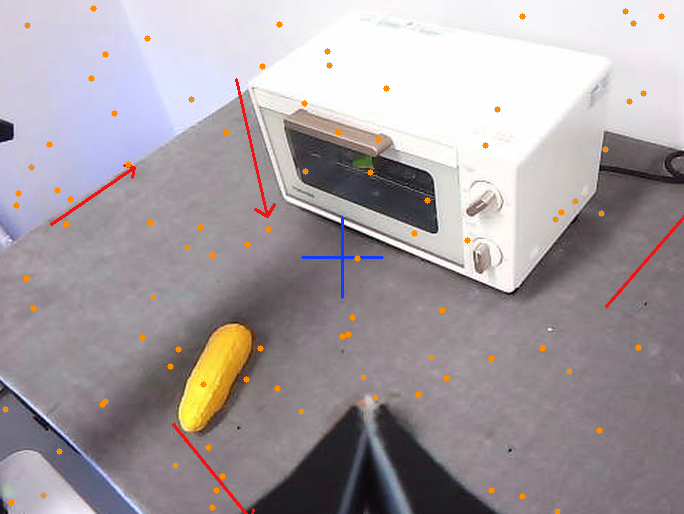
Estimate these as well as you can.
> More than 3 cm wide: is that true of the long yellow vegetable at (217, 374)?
Yes
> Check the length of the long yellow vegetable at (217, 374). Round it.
At its longest, the long yellow vegetable at (217, 374) measures roughly 13 cm.
